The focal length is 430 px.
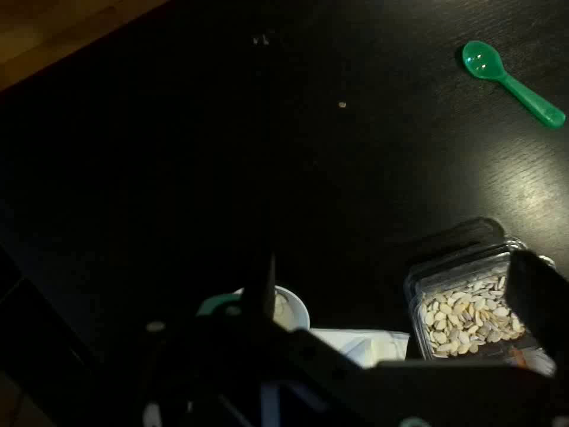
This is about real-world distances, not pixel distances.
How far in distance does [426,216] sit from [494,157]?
108 millimetres

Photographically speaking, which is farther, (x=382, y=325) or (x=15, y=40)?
(x=15, y=40)

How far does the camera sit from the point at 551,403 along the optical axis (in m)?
0.072

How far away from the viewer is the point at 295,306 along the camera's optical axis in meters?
0.547

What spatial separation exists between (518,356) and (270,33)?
536 millimetres

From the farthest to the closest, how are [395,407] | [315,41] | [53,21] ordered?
[53,21], [315,41], [395,407]

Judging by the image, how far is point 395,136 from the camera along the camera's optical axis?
0.512m

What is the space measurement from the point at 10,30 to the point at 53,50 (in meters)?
0.099

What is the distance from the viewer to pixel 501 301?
1.861ft

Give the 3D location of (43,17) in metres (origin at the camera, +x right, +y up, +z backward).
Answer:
(-0.568, 0.465, -1.072)

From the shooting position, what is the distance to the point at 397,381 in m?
0.088

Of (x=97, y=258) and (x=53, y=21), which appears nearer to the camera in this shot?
(x=97, y=258)

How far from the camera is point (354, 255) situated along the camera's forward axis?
0.571 meters

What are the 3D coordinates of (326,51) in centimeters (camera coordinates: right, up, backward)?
(4.7, 17.9, -47.9)

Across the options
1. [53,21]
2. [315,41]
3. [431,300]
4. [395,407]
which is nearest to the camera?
[395,407]

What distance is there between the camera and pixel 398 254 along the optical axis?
56.9 centimetres

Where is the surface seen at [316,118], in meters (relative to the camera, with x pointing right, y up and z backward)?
(0.038, 0.111, -0.507)

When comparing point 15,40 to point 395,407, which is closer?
point 395,407

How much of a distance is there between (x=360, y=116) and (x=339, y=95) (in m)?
0.034

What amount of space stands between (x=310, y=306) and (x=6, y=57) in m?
1.006

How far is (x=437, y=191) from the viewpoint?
0.537m

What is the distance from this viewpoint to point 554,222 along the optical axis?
0.547 m

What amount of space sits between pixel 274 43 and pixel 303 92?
0.199ft
